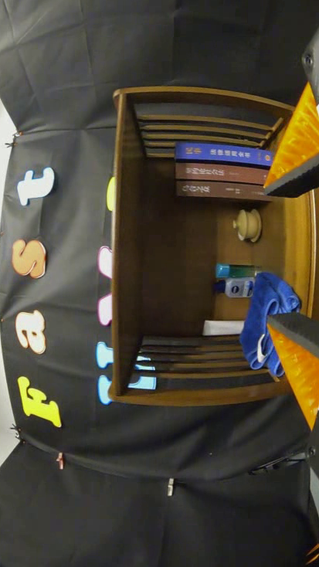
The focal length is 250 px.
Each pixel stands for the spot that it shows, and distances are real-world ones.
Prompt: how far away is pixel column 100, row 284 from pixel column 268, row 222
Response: roughly 0.871 meters

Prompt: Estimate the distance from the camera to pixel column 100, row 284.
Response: Somewhere near 1.145 meters.

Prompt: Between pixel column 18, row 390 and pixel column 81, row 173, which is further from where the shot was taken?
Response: My answer is pixel column 18, row 390.

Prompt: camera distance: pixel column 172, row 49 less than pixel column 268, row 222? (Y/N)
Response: N

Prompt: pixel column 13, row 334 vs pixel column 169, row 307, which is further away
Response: It would be pixel column 13, row 334.

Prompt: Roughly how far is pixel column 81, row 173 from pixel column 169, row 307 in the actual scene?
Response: 0.862 meters or so.

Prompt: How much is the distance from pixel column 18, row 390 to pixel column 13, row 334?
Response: Roughly 0.394 meters.

